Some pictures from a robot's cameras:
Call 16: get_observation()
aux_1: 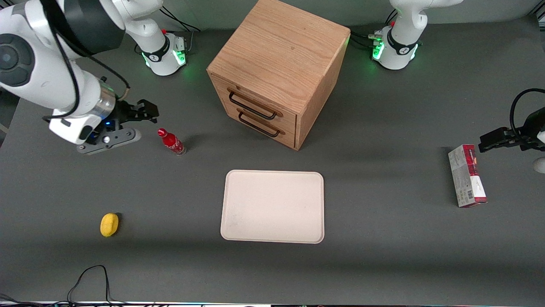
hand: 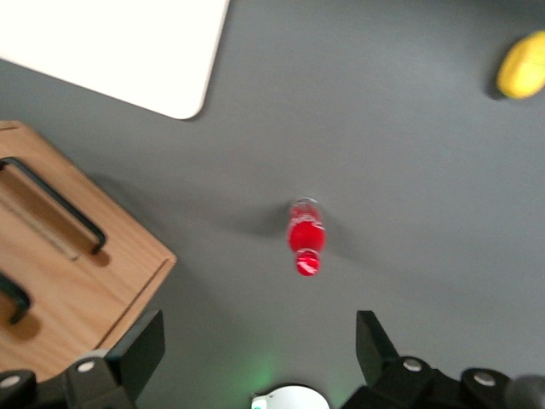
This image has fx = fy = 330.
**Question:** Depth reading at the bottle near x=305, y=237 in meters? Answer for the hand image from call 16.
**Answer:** 0.446 metres

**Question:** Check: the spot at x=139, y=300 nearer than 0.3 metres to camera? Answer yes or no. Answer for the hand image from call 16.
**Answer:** No

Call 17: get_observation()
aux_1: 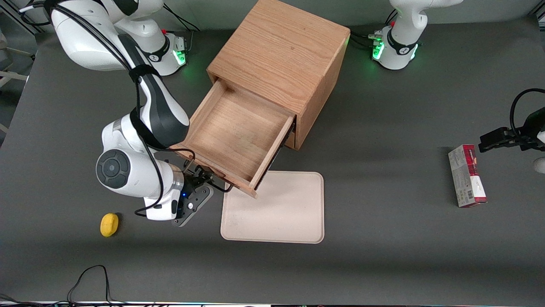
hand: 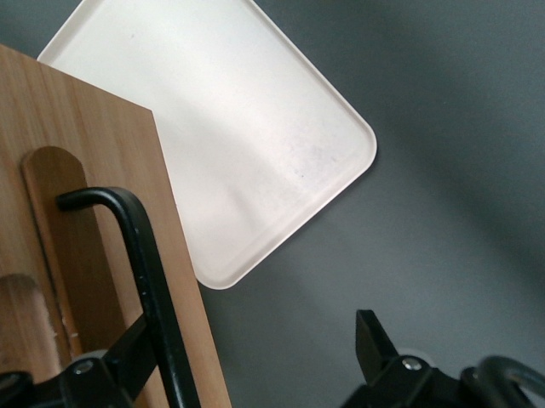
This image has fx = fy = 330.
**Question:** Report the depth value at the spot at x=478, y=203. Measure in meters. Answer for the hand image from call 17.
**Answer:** 0.344 metres

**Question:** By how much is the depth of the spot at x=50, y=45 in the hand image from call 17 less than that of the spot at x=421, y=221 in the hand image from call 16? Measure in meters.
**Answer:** 0.156 metres

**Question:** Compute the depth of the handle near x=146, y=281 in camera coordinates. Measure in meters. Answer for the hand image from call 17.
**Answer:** 0.121 metres

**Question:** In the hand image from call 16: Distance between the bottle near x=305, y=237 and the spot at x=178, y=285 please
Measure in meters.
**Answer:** 0.310 metres

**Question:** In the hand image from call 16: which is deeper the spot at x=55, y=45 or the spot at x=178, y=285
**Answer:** The spot at x=178, y=285

